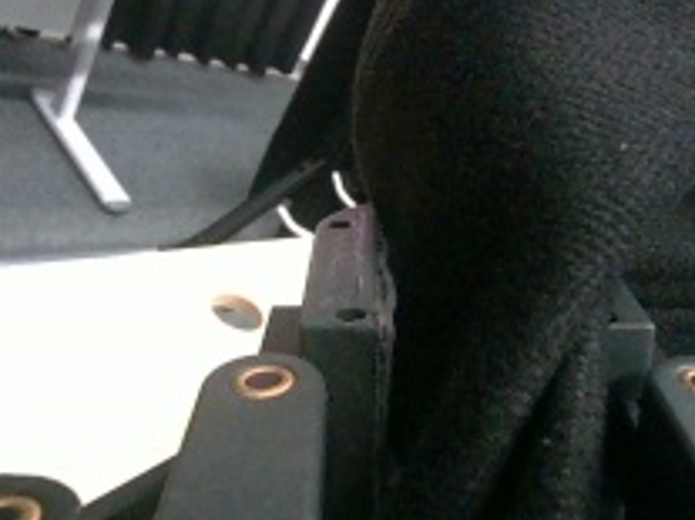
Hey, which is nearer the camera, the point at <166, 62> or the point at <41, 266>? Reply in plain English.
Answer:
Between the point at <166, 62> and the point at <41, 266>, the lens is nearest to the point at <41, 266>.
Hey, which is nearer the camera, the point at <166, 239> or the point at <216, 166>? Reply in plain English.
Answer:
Between the point at <166, 239> and the point at <216, 166>, the lens is nearest to the point at <166, 239>.
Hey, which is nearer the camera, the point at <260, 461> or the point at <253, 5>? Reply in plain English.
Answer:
Between the point at <260, 461> and the point at <253, 5>, the lens is nearest to the point at <260, 461>.
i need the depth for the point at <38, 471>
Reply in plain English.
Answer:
The distance from the camera to the point at <38, 471> is 0.44 m.
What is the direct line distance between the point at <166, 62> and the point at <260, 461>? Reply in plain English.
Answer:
A straight line from the point at <166, 62> to the point at <260, 461> would be 2.70 m long.
